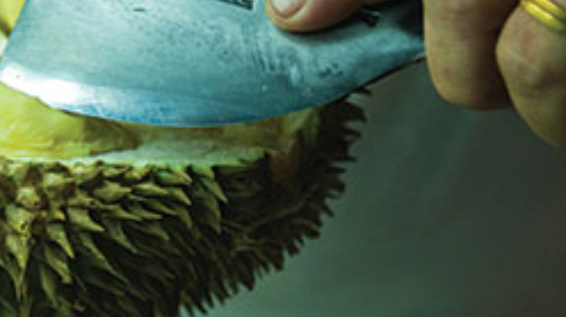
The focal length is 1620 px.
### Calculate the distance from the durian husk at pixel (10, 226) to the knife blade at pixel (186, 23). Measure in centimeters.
7.9 cm

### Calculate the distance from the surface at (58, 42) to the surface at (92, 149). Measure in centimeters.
3.7 cm

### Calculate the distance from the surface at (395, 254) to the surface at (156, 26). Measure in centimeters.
23.3 cm

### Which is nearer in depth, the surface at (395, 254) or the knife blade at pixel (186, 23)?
the knife blade at pixel (186, 23)

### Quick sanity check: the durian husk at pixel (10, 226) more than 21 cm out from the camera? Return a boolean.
true

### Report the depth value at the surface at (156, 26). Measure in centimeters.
47.2 cm

